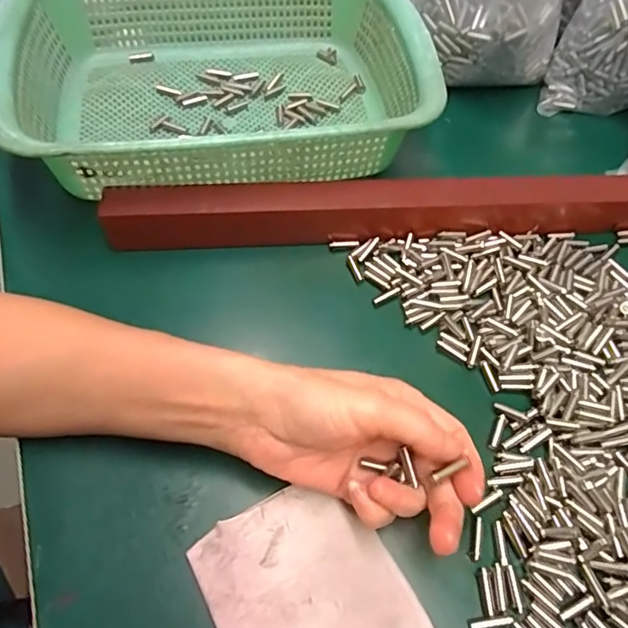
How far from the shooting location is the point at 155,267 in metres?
0.369

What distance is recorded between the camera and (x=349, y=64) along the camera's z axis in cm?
47.2

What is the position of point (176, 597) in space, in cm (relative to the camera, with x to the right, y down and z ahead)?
(-6.7, 13.7, 27.0)

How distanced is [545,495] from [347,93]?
34.6cm

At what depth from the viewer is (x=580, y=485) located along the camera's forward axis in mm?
288

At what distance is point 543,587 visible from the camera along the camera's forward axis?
0.270 metres

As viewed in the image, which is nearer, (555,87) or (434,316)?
(434,316)

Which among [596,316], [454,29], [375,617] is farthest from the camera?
[454,29]

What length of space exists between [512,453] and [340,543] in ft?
0.360

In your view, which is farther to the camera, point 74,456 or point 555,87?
point 555,87

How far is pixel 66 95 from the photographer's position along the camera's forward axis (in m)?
0.425

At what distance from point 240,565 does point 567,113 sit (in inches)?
17.70

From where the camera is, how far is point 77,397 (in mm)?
278

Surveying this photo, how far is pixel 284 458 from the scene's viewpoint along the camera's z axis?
0.882ft

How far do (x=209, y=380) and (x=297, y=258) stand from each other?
132 mm

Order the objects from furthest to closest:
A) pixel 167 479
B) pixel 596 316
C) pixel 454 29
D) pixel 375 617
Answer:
1. pixel 454 29
2. pixel 596 316
3. pixel 167 479
4. pixel 375 617

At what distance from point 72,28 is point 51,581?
1.312 feet

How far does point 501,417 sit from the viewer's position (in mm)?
316

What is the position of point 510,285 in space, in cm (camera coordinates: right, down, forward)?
(13.5, -2.0, 35.9)

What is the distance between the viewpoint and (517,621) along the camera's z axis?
263mm

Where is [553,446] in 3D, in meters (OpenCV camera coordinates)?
(0.136, 0.075, 0.302)

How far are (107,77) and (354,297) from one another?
0.289 metres

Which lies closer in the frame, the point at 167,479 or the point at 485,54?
the point at 167,479
